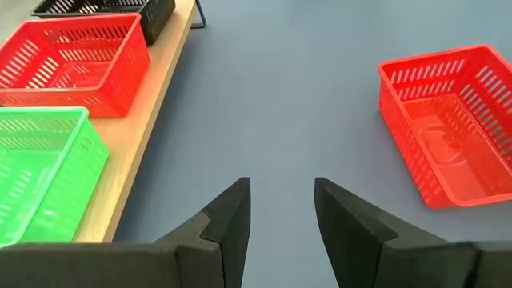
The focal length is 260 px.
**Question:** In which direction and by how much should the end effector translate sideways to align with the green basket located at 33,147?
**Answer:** left: 23.2 cm

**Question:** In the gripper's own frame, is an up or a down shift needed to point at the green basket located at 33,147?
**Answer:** down

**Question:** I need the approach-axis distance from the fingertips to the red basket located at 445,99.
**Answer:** 19.9 cm

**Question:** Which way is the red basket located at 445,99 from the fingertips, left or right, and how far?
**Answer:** right: 20.3 cm

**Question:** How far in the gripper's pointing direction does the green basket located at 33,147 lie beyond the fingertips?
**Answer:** 14.0 cm

